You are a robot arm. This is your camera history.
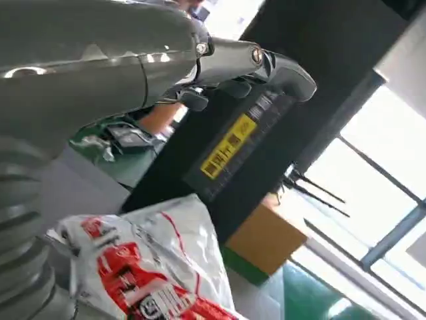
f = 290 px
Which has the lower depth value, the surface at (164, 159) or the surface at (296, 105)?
surface at (296, 105)

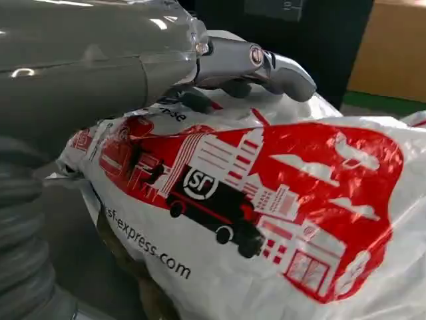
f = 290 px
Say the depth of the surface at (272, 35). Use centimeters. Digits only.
21

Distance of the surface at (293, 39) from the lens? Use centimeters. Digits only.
20

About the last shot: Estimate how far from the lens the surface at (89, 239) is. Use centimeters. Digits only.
24

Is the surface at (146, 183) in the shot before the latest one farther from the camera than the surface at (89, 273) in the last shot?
yes

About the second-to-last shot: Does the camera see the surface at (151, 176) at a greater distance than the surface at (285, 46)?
yes

